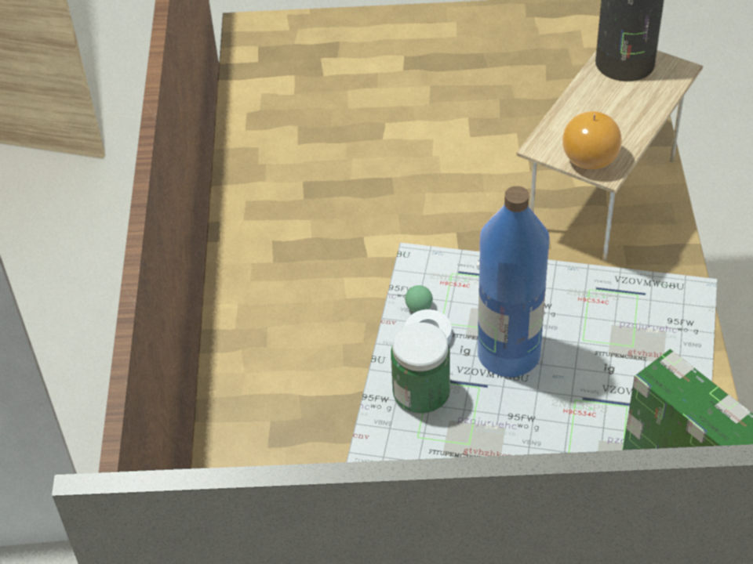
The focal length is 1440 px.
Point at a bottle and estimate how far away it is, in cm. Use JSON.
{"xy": [512, 287], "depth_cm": 182.7}
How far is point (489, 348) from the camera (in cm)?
194.0
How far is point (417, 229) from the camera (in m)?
2.16
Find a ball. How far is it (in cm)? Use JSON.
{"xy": [419, 298], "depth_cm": 202.1}
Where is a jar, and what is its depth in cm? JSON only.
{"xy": [420, 367], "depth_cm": 185.7}
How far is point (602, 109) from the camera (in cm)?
206.0
